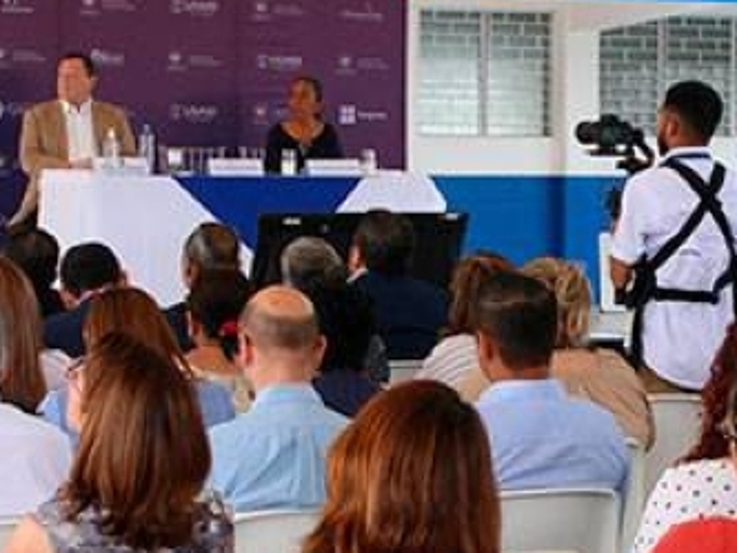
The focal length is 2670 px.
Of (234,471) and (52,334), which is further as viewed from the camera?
(52,334)

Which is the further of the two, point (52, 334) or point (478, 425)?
point (52, 334)

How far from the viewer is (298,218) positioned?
10403mm

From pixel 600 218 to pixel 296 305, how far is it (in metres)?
16.6

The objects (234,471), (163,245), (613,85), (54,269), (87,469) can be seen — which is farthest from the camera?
(613,85)

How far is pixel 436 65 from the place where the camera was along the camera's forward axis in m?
20.9

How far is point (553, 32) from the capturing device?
2124 centimetres

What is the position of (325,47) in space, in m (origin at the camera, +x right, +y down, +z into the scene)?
(-0.22, -1.19, 13.99)

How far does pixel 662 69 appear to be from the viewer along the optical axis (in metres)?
21.7

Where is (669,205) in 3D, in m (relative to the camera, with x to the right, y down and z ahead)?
(0.89, -0.21, 7.88)

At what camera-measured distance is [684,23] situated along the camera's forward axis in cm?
2186

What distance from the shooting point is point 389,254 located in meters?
7.49

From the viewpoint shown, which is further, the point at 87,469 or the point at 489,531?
the point at 87,469

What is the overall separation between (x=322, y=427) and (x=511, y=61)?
54.0 ft

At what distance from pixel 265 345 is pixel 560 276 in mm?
1721

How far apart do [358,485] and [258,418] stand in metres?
1.58

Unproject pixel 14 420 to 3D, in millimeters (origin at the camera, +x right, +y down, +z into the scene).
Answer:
(-632, 259, 4838)

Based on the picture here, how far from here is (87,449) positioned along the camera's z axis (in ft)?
13.2

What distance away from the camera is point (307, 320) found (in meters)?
4.88

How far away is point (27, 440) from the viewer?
482cm

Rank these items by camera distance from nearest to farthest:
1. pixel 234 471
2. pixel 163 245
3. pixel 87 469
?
1. pixel 87 469
2. pixel 234 471
3. pixel 163 245

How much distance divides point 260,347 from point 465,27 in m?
16.3

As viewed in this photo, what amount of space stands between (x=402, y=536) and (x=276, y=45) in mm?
10724
